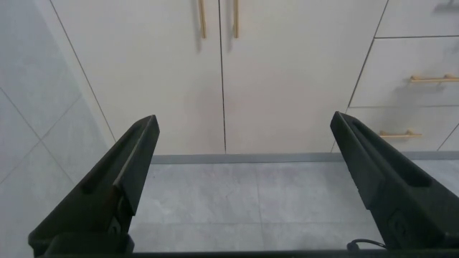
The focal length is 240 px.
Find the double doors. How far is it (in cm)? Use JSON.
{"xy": [287, 79], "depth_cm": 69.8}
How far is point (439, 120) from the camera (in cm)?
81.3
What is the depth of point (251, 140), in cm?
87.0
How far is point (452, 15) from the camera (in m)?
0.579
